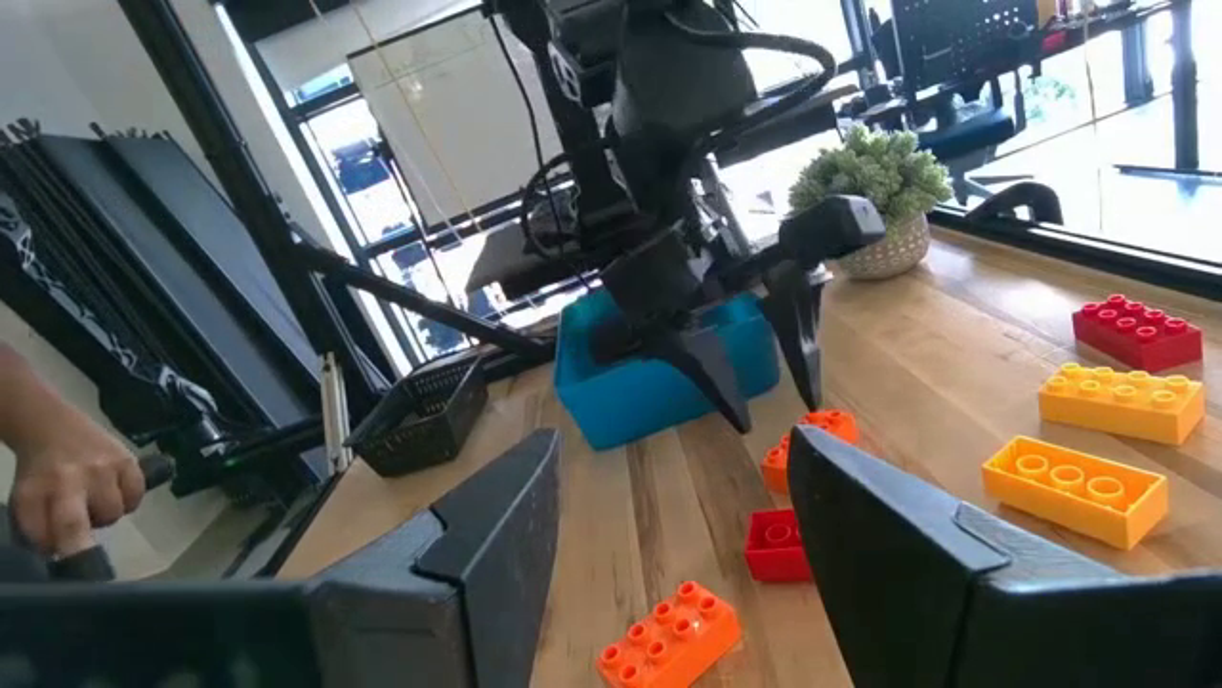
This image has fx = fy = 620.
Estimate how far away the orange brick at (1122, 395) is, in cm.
33.6
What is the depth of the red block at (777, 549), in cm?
31.0
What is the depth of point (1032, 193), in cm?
61.5
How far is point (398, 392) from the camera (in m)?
0.73
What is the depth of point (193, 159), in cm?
295.8
